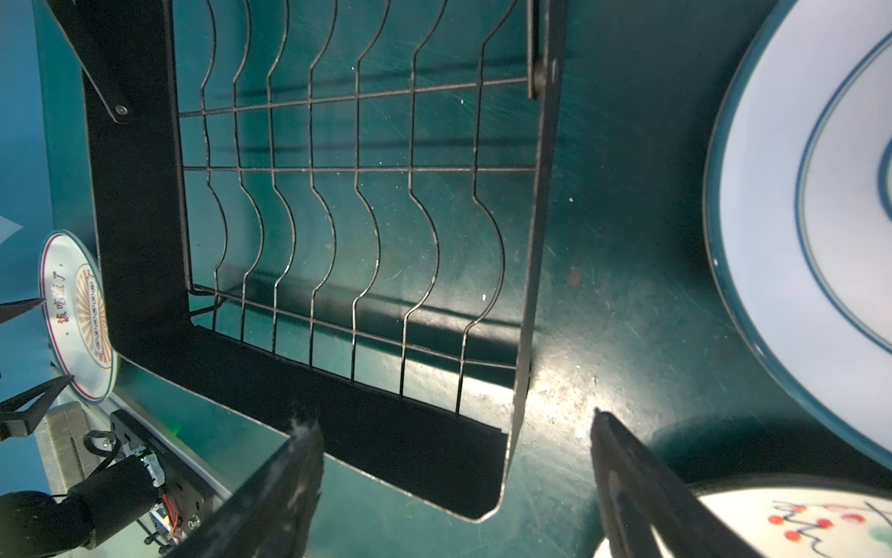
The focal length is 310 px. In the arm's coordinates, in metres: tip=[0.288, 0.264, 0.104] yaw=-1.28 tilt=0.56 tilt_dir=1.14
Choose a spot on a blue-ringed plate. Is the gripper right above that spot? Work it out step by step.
Blue-ringed plate: pixel (797, 202)
Where the gripper would land: (513, 334)
Offset right in the image ≈ 0.109 m
Offset up in the image ≈ 0.067 m
Image right, in the arm's axes = (cos(yaw), sin(yaw)) = (cos(-1.28), sin(-1.28)) = (0.287, -0.958)
Image up, in the arm's axes = (-sin(yaw), cos(yaw)) = (0.958, 0.287)
Move = offset right × image right + offset up × image up = 0.109 × (0.287, -0.958) + 0.067 × (0.958, 0.287) = (0.095, -0.085) m
Goal = tip + move = (0.288, 0.264) + (0.095, -0.085) = (0.383, 0.179) m
Distance to move = √(0.095² + (-0.085)²) = 0.127 m
Lined up (within 0.02 m)? 0.127 ≥ 0.02, so no
